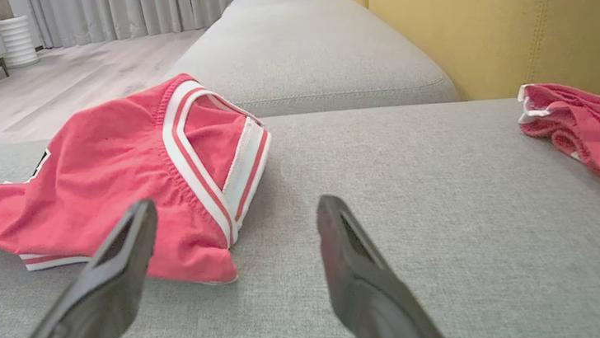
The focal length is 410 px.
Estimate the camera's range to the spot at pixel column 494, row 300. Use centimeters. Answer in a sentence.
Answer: The estimated depth of the spot at pixel column 494, row 300 from the camera is 21.9 cm.
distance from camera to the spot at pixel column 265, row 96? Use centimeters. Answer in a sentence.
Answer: The estimated depth of the spot at pixel column 265, row 96 from the camera is 67.1 cm.
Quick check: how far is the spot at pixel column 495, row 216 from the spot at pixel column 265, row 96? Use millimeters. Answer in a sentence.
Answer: A string stretched from the spot at pixel column 495, row 216 to the spot at pixel column 265, row 96 would measure 458 mm.
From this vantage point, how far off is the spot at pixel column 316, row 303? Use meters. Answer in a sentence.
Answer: The range from the camera to the spot at pixel column 316, row 303 is 0.217 m.
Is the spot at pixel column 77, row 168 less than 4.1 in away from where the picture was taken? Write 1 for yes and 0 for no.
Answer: 0
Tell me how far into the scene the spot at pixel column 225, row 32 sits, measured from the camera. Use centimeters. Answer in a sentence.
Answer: In this image, the depth of the spot at pixel column 225, row 32 is roughly 109.9 cm.
